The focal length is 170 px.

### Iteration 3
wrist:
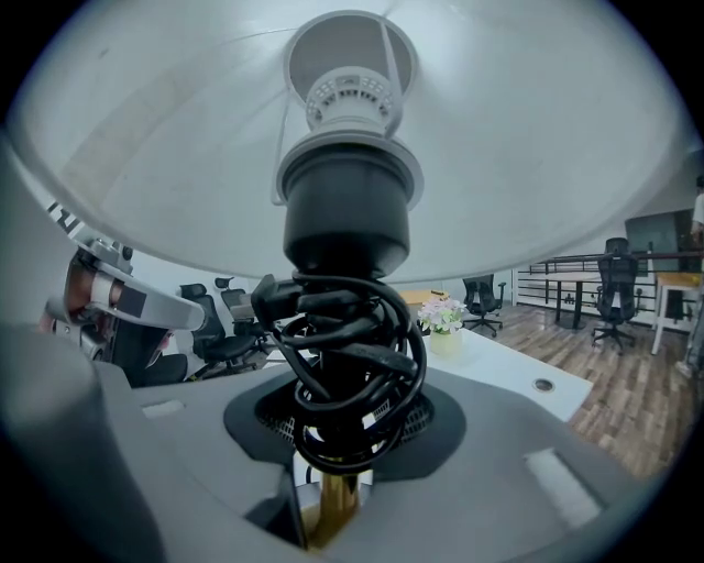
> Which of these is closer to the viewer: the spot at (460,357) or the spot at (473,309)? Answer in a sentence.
The spot at (460,357) sits closer.
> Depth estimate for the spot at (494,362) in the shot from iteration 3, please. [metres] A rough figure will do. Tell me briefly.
Roughly 0.38 m from the viewpoint.

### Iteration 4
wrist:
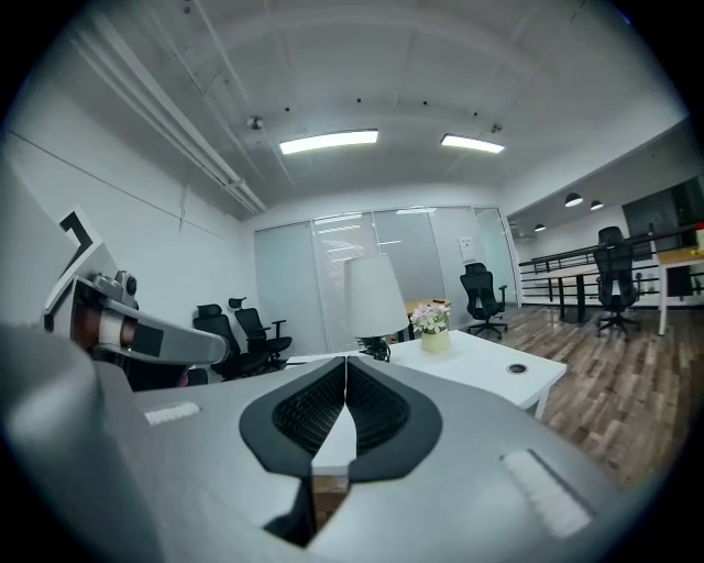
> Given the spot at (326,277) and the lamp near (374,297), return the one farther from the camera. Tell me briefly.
the spot at (326,277)
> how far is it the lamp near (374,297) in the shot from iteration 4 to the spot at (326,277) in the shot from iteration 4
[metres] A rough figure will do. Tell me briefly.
Around 2.40 m, point to point.
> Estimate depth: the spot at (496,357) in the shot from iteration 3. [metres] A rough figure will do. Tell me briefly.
Around 0.40 m.
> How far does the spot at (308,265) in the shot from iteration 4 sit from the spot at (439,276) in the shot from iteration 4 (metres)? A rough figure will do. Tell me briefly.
Estimated: 2.23 m.
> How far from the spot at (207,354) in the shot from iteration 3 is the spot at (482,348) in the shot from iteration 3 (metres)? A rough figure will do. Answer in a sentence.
That's roughly 1.94 m.
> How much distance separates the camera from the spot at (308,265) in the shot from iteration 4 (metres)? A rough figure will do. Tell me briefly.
2.68 m, roughly.
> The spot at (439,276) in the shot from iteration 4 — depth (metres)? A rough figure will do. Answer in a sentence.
The spot at (439,276) in the shot from iteration 4 sits about 2.67 m away.
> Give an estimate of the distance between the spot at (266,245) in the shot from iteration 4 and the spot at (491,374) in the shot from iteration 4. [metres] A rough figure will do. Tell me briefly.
Close to 3.14 m.
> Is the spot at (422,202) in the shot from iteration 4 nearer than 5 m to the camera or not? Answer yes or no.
yes
